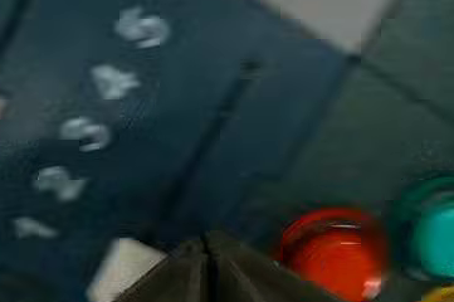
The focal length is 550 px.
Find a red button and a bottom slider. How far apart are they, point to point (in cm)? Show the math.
Red button: pixel (336, 253), depth: about 14.4 cm
Bottom slider: pixel (121, 271), depth: about 14.3 cm
Offset across the image: about 5.7 cm
Depth offset = 14.4 - 14.3 = 0.1 cm
Distance = sqrt(offset across the image^2 + depth offset^2) = sqrt(5.7^2 + 0.1^2) = 5.7 cm
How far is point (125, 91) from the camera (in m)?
0.137
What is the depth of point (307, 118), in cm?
14.1
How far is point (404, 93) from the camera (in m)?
0.140
